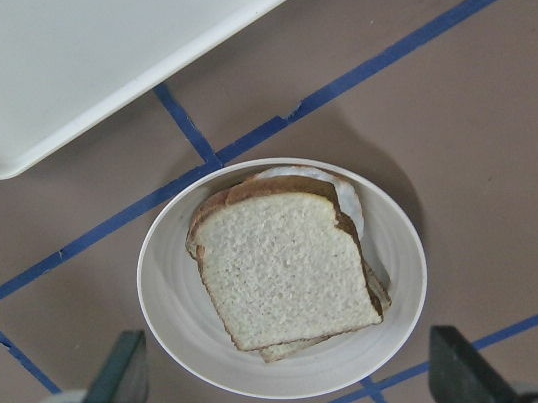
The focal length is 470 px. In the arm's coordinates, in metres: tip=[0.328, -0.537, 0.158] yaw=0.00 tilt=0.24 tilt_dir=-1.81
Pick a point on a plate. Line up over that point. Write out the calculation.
Plate: pixel (180, 315)
Going straight down, the gripper lands at: (281, 202)
Offset right in the image ≈ -0.076 m
Offset up in the image ≈ -0.113 m
Image right, in the arm's axes = (cos(yaw), sin(yaw)) = (cos(0.00), sin(0.00)) = (1.000, 0.000)
Image up, in the arm's axes = (-sin(yaw), cos(yaw)) = (0.000, 1.000)
Move = offset right · image right + offset up · image up = -0.076 · (1.000, 0.000) + (-0.113) · (0.000, 1.000) = (-0.076, -0.113) m
New position = tip + move = (0.328, -0.537) + (-0.076, -0.113) = (0.252, -0.650) m
Distance to move = √((-0.076)² + (-0.113)²) = 0.136 m
Lined up before moving (within 0.02 m)? 0.136 ≥ 0.02, so no
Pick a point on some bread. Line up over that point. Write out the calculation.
Bread: pixel (273, 243)
Going straight down, the gripper lands at: (281, 202)
Offset right in the image ≈ -0.005 m
Offset up in the image ≈ -0.028 m
Image right, in the arm's axes = (cos(yaw), sin(yaw)) = (cos(0.00), sin(0.00)) = (1.000, 0.000)
Image up, in the arm's axes = (-sin(yaw), cos(yaw)) = (0.000, 1.000)
Move = offset right · image right + offset up · image up = -0.005 · (1.000, 0.000) + (-0.028) · (0.000, 1.000) = (-0.005, -0.028) m
New position = tip + move = (0.328, -0.537) + (-0.005, -0.028) = (0.323, -0.565) m
Distance to move = √((-0.005)² + (-0.028)²) = 0.028 m
Lined up before moving (within 0.02 m)? 0.028 ≥ 0.02, so no
